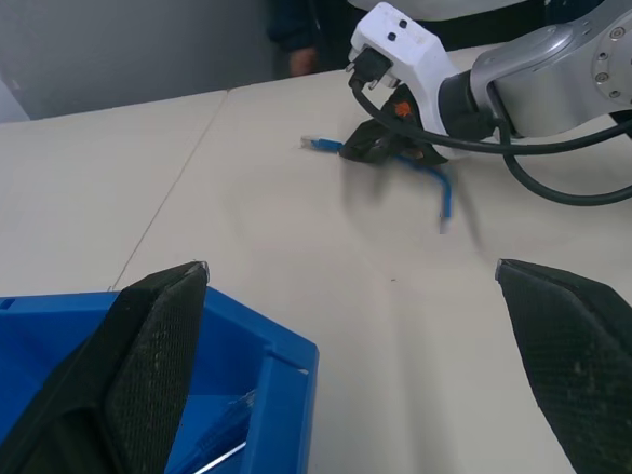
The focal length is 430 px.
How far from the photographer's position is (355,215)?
1.093ft

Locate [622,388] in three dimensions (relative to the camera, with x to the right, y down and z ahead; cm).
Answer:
(4.6, 2.3, 6.2)

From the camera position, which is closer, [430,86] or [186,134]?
[430,86]

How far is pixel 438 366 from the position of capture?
23.1cm

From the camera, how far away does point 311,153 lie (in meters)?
0.417

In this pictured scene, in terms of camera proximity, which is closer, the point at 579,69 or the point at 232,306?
the point at 232,306

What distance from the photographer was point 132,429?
6.3 cm

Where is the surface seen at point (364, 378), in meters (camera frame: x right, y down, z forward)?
(0.026, 0.076, 0.229)

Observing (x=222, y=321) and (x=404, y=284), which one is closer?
(x=222, y=321)

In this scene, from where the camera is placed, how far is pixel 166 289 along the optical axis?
7.9 centimetres

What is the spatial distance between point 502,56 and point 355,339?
19.7 cm

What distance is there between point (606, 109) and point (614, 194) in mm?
50

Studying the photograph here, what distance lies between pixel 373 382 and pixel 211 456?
8.8 centimetres

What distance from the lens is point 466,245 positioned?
28.9 cm

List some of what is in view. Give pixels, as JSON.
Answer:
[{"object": "blue cable", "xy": [446, 200]}]

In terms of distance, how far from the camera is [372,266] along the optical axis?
291mm

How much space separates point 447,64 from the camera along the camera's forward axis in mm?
289

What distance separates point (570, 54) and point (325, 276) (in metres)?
0.196
